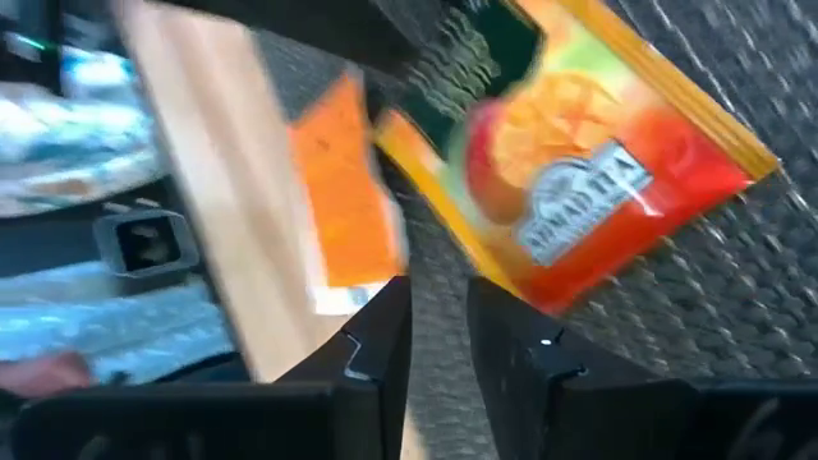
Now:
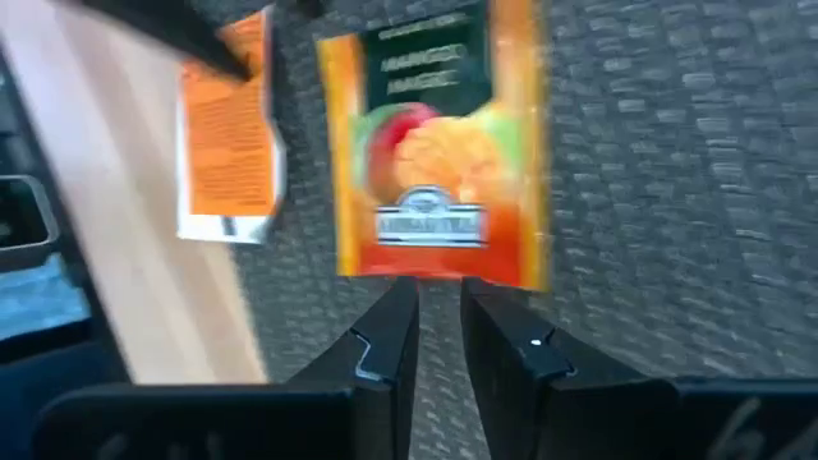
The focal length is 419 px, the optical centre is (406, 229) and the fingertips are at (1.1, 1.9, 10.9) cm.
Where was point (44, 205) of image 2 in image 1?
[181, 228]
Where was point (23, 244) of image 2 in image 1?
[166, 263]
